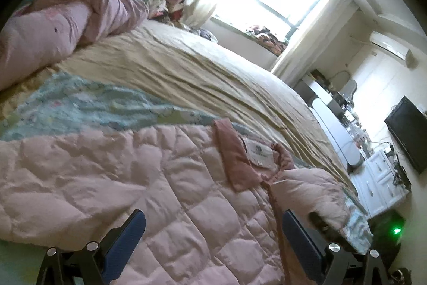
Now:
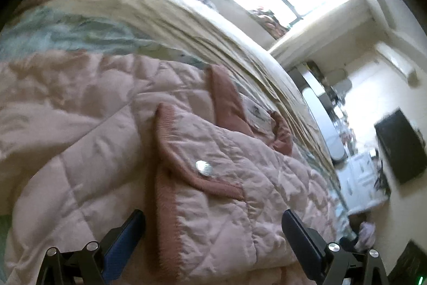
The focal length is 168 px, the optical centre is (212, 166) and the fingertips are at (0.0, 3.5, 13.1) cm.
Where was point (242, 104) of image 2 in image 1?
[244, 150]
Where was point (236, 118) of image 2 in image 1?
[241, 164]
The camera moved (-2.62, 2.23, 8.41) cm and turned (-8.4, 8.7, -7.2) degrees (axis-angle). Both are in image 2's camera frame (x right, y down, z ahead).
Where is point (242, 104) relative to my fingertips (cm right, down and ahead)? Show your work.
Match in image 1: (244, 150)
Lens distortion: too large to triangulate
Depth ≈ 24.9 cm
Right of the camera ≈ 4.6 cm
Down from the camera ≈ -9.6 cm
From the fingertips = (right, down, depth) - fingertips = (4.6, -9.6, 24.9) - (0.0, 3.5, 13.1) = (4.6, -13.1, 11.8) cm
Is that point where the fingertips would close? no
